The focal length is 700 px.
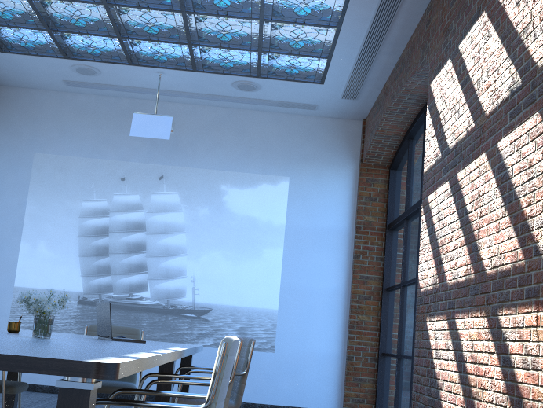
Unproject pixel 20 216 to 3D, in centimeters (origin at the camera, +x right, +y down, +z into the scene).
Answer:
(-333, 17, 925)

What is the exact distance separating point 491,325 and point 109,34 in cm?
544

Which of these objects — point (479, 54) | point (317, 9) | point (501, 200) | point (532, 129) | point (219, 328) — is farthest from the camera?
point (219, 328)

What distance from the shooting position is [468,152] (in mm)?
4524

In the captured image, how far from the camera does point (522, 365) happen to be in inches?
131

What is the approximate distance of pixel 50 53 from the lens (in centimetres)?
831

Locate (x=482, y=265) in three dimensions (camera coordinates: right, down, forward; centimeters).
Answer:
(123, 36, 403)

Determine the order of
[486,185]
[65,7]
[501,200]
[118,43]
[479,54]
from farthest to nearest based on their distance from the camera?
1. [118,43]
2. [65,7]
3. [479,54]
4. [486,185]
5. [501,200]

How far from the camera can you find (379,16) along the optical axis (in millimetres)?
7246

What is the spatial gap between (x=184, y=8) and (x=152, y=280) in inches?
149

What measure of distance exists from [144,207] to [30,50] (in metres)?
2.42

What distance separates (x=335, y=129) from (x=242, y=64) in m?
2.05

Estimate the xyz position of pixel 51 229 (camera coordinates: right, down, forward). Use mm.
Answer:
(-2918, 334, 9232)

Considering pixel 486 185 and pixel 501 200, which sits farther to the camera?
pixel 486 185

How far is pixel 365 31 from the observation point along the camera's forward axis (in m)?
6.95

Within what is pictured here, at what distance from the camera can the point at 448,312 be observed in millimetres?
4629

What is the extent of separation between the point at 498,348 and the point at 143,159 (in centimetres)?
665

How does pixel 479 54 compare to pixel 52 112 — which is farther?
pixel 52 112

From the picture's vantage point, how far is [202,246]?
9.26 m

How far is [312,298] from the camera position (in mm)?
9181

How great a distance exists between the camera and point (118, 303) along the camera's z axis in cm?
908

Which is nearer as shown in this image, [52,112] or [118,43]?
[118,43]

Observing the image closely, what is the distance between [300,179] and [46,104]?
361cm
